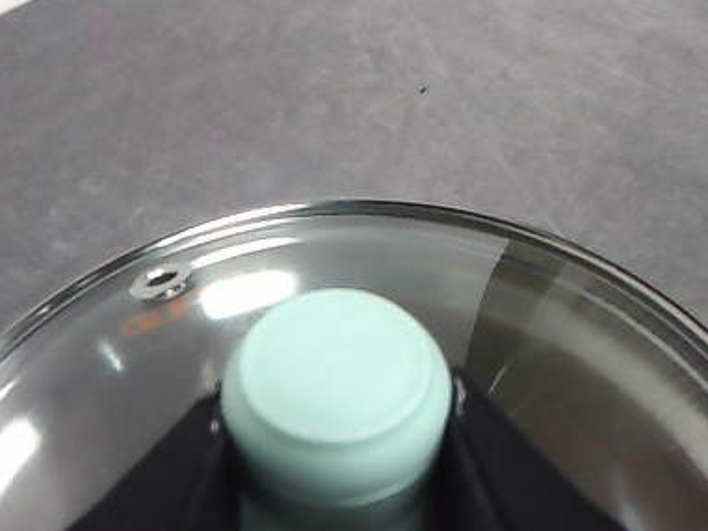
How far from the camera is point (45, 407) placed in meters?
0.161

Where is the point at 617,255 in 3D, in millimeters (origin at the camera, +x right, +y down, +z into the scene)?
(118, -5, 382)

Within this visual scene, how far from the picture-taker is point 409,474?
0.100m

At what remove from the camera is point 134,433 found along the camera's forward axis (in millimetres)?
164

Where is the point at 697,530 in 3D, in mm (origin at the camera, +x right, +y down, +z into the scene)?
(60, 46, 153)

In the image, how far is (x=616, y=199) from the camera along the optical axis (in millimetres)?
407

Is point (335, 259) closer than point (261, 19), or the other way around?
point (335, 259)

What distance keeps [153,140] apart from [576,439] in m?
0.341

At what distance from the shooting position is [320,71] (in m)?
0.496

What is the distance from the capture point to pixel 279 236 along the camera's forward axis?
0.181 meters

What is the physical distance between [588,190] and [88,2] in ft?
1.179

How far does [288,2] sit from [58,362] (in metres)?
0.437

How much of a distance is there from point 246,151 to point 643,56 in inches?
9.47

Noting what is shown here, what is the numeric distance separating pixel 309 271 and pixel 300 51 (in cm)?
36.0

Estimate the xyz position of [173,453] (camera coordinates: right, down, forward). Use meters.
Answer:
(-0.020, 0.021, 0.097)

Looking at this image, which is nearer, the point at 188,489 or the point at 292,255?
the point at 188,489

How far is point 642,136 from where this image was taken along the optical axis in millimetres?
441

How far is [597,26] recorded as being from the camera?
51.7 centimetres

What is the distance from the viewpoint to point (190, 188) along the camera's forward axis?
0.425m

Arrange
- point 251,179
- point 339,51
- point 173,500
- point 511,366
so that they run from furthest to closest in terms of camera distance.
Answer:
point 339,51
point 251,179
point 511,366
point 173,500

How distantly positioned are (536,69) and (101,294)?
377 mm

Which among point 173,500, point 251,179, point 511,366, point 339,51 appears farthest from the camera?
point 339,51

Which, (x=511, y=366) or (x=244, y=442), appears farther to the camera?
(x=511, y=366)
